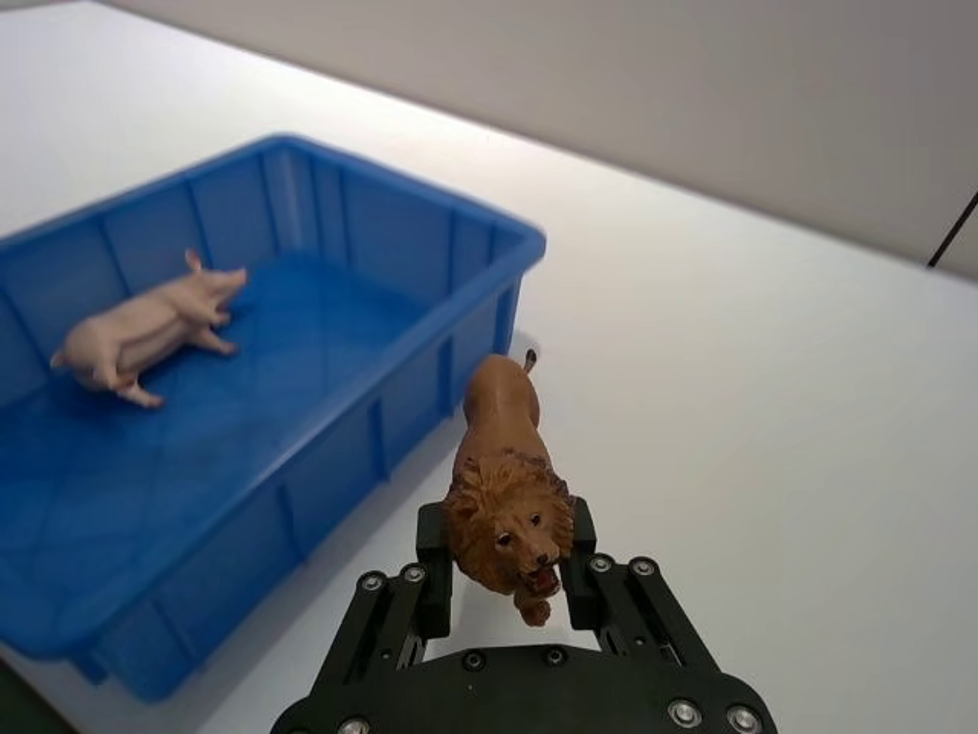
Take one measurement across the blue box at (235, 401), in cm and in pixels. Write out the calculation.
Actual size ≈ 17.9 cm
Endpoints: (53, 221), (348, 514)
Size in the image = √((348 − 53)² + (514 − 221)²) = 416 px
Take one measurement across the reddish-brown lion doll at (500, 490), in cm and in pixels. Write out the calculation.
Actual size ≈ 3.1 cm
Endpoints: (448, 490), (567, 490)
Size in the image = 567 − 448 = 119 px
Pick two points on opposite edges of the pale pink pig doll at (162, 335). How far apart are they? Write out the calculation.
Actual size ≈ 9.1 cm
Endpoints: (86, 386), (246, 280)
Size in the image = √((246 − 86)² + (386 − 280)²) = 192 px
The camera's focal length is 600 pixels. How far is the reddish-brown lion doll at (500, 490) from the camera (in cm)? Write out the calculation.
Distance from the camera = focal length × actual size / size in the image = 600 × 3.1 / 119 = 15.6 cm
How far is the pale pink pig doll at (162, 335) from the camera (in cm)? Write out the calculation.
Distance from the camera = focal length × actual size / size in the image = 600 × 9.1 / 192 = 28.4 cm
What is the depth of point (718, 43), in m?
0.428
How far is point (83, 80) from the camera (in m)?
0.550
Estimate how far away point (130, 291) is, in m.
0.293
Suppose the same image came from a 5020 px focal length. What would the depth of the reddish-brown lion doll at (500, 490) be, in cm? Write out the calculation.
Distance from the camera = focal length × actual size / size in the image = 5020 × 3.1 / 119 = 130.8 cm
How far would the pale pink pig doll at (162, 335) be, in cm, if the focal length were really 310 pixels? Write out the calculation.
Distance from the camera = focal length × actual size / size in the image = 310 × 9.1 / 192 = 14.7 cm
